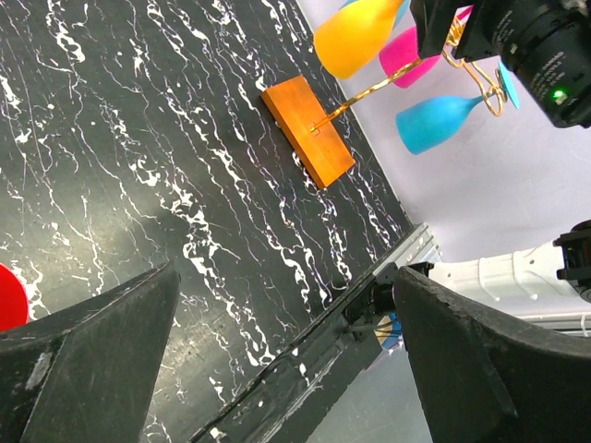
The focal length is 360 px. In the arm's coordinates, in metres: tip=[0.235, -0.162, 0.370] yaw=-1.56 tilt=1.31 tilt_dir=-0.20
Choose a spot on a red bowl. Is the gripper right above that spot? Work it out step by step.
Red bowl: pixel (15, 309)
Going straight down, the gripper lands at: (89, 325)
Gap right in the picture ~ -0.077 m
Gap up in the picture ~ -0.002 m
Picture right, in the arm's axes = (cos(yaw), sin(yaw)) = (cos(-1.56), sin(-1.56)) = (0.011, -1.000)
Picture up, in the arm's axes = (-sin(yaw), cos(yaw)) = (1.000, 0.011)
Move = gap right * picture right + gap up * picture up = -0.077 * (0.011, -1.000) + (-0.002) * (1.000, 0.011) = (-0.003, 0.077) m
Target = tip + move = (0.235, -0.162) + (-0.003, 0.077) = (0.232, -0.085) m
Length of the move = sqrt((-0.003)**2 + 0.077**2) = 0.077 m
Lined up (within 0.02 m)? 0.077 >= 0.02, so no
